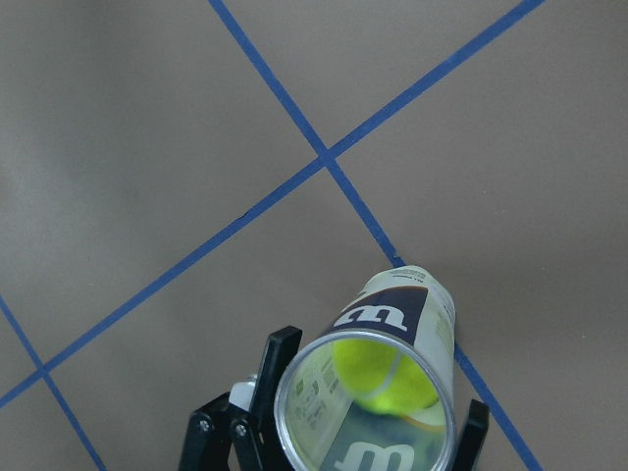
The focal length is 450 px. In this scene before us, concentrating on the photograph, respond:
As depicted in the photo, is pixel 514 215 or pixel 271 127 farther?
pixel 271 127

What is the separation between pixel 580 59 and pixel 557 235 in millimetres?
131

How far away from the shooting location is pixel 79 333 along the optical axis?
485mm

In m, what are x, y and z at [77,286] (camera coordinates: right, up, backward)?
(-0.251, -0.055, -0.479)

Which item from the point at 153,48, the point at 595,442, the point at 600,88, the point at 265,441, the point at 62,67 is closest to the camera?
the point at 265,441

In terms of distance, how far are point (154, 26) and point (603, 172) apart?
403mm

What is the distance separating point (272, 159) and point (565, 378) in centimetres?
30.2

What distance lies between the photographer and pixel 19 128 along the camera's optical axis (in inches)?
18.76

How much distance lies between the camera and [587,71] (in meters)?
0.332

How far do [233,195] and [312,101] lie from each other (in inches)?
4.40

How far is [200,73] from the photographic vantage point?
415 mm

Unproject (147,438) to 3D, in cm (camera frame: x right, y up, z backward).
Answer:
(-17.5, -21.5, -47.6)

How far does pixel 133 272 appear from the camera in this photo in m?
0.458

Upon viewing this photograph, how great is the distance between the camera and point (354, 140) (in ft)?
1.259

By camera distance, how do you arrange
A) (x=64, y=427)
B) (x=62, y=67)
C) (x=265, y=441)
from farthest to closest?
(x=64, y=427)
(x=62, y=67)
(x=265, y=441)

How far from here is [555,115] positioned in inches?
13.42

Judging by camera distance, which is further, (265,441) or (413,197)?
(413,197)

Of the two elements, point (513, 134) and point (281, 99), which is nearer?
point (513, 134)

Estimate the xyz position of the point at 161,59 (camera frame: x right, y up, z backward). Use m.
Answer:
(-0.143, 0.164, -0.424)

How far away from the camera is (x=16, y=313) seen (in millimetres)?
506

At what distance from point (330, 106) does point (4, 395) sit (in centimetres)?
50.0

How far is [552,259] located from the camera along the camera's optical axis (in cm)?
35.2

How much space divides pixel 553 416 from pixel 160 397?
36.7cm
